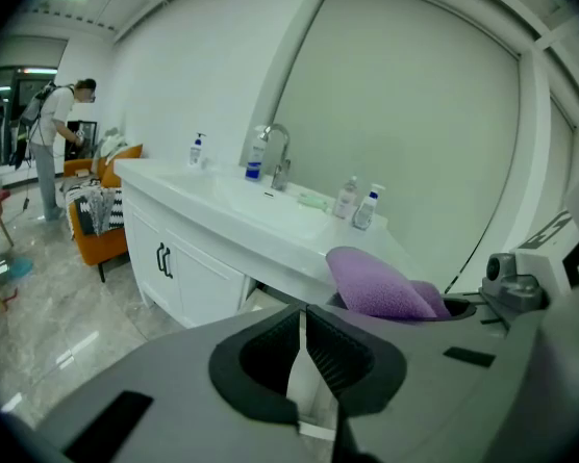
camera depth of point [235, 114]: 690 mm
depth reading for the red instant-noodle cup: not in the image
